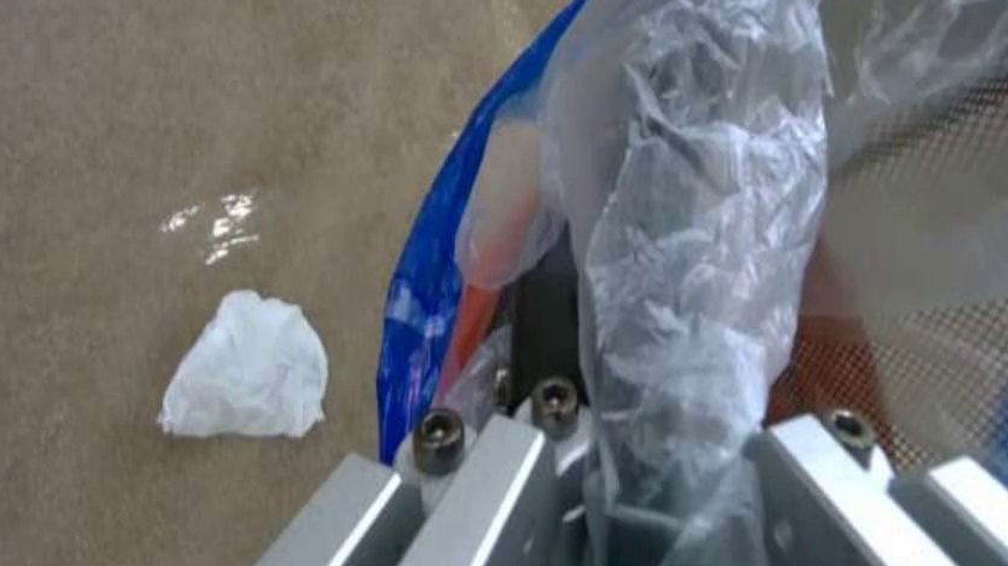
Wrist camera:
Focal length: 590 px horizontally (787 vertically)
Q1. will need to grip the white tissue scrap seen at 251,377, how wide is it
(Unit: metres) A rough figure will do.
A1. 0.10

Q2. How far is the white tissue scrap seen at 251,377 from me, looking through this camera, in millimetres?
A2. 432

